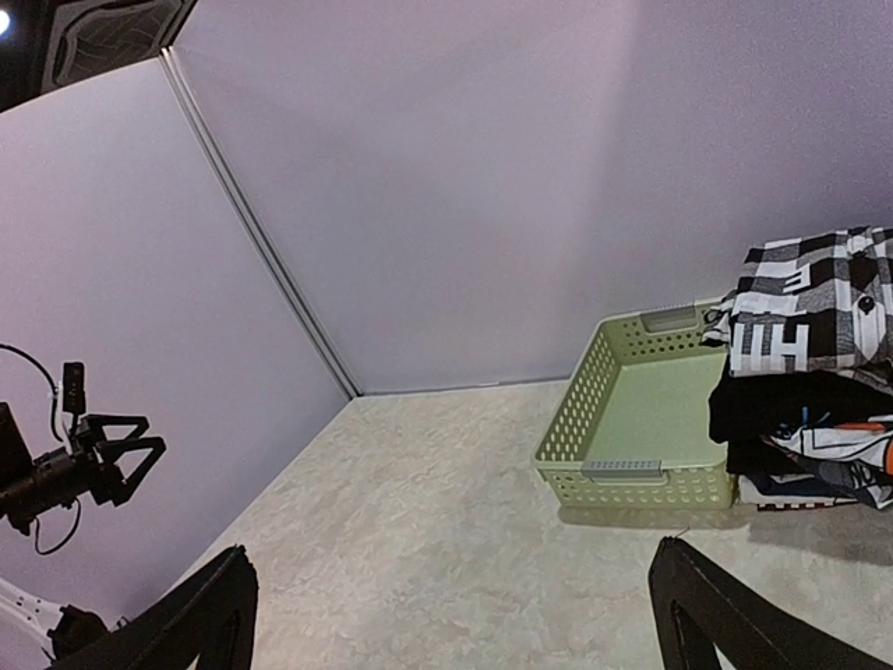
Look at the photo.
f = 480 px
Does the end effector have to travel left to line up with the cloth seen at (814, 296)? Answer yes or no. no
